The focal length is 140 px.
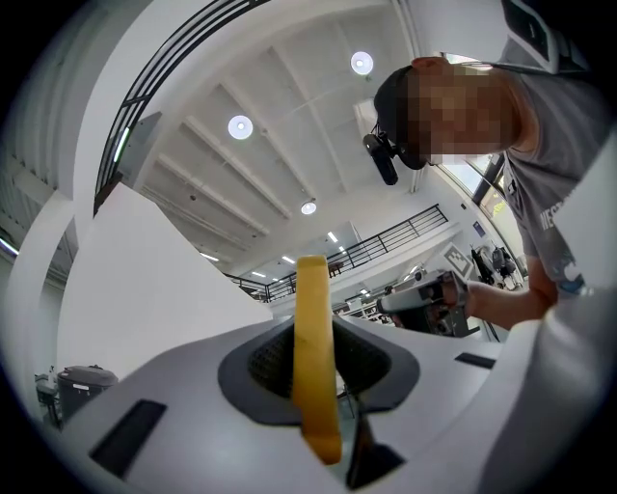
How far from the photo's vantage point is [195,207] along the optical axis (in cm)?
487.8

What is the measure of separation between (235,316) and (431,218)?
22.245 ft

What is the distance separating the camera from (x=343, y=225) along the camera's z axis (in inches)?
245.76

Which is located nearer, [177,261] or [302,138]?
[177,261]

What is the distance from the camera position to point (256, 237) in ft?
24.862

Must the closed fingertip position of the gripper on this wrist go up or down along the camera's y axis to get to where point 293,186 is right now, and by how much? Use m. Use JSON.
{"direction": "up", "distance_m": 2.509}

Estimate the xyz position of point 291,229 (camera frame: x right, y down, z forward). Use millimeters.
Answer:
(-907, -860, 7099)

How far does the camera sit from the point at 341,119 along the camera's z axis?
11.839ft

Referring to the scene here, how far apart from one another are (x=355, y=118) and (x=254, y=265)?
765.2 cm

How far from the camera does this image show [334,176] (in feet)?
18.153

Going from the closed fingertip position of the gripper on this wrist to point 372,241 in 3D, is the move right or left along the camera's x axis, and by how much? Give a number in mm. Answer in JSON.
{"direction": "right", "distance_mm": 2368}

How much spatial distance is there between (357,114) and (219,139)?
3989 millimetres

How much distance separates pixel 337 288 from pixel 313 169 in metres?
4.451

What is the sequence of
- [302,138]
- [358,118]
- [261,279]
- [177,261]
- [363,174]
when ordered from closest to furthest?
1. [177,261]
2. [358,118]
3. [302,138]
4. [363,174]
5. [261,279]

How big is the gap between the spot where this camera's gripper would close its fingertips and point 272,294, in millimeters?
7458

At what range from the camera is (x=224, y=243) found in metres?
6.999

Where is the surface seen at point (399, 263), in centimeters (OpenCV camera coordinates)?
(288.6, 55.9, 426.0)

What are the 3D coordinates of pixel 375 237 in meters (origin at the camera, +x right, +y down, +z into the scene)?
(2.460, -0.330, 5.208)

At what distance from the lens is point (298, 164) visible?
15.786 ft

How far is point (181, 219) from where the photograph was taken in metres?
4.912

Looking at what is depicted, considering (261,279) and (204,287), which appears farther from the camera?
(261,279)

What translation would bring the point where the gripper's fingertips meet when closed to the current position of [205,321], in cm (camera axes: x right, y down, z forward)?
(-177.8, 122.7, 189.7)

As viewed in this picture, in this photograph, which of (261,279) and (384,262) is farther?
(261,279)

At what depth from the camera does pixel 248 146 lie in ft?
12.786

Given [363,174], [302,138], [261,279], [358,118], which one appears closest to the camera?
[358,118]

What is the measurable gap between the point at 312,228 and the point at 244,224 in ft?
10.629

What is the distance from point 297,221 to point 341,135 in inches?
165.66
